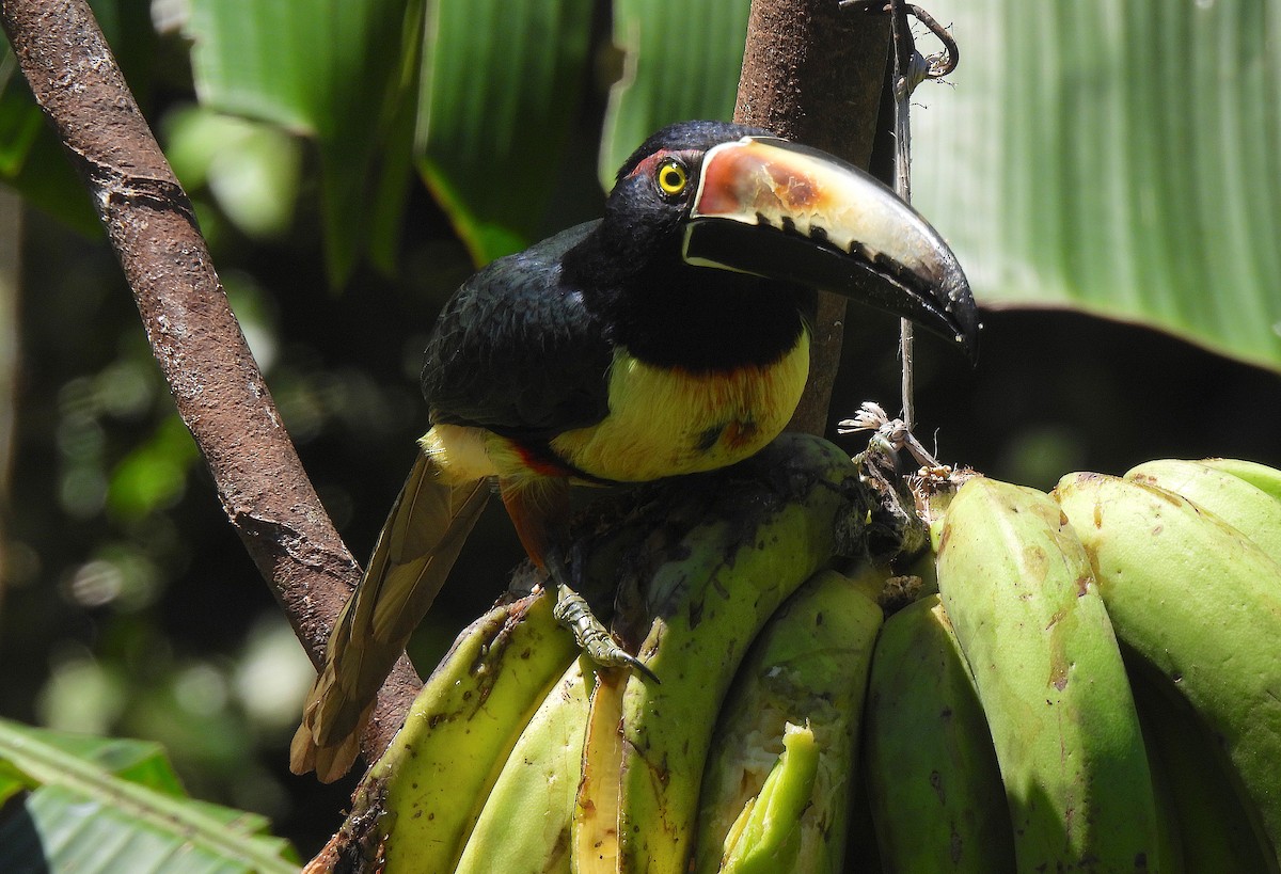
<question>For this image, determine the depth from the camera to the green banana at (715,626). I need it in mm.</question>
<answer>The green banana at (715,626) has a depth from the camera of 583 mm.</answer>
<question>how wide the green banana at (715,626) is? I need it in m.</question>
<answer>Measured across, the green banana at (715,626) comes to 0.040 m.</answer>
